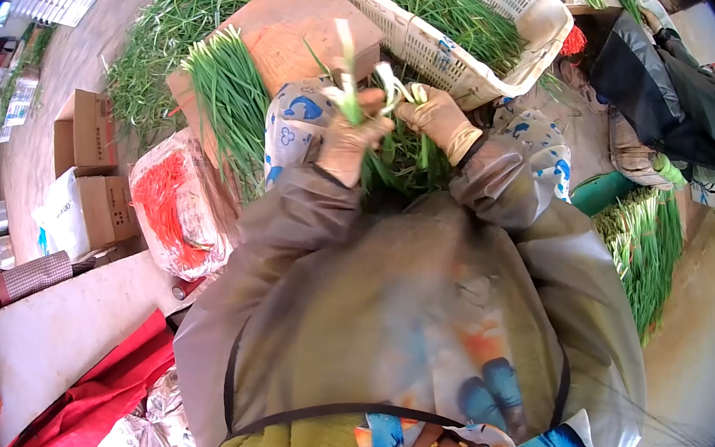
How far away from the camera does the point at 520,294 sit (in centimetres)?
21.3

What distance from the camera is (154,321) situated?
68.3 centimetres

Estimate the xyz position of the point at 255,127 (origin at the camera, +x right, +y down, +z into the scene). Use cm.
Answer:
(-22.7, -21.5, 55.1)

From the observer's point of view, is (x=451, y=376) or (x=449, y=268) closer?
(x=451, y=376)

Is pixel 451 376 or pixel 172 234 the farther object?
pixel 172 234

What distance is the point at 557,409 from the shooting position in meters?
0.111

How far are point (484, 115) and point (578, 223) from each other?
24.08 inches

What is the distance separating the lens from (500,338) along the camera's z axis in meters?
0.187

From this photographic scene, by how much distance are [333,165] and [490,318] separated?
0.807ft

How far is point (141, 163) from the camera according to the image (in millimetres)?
770

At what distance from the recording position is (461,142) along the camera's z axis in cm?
29.3

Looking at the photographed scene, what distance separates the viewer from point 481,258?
11.59 inches

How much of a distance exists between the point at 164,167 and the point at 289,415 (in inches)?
34.12

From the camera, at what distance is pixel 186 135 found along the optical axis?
0.733 meters

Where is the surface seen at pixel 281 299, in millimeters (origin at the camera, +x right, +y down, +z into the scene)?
(-75, 75, 254)

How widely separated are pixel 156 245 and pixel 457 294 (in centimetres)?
98.7

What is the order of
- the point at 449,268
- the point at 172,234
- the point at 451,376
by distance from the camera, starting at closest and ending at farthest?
the point at 451,376, the point at 449,268, the point at 172,234

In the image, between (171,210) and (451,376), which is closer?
(451,376)

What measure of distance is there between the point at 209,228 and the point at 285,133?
52.5 centimetres

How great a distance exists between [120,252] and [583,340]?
5.205 feet

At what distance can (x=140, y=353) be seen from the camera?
0.562 metres

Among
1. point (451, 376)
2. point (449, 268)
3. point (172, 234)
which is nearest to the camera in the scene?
point (451, 376)

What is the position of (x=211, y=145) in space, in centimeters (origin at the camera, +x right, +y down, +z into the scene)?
(-35.6, -19.3, 58.0)
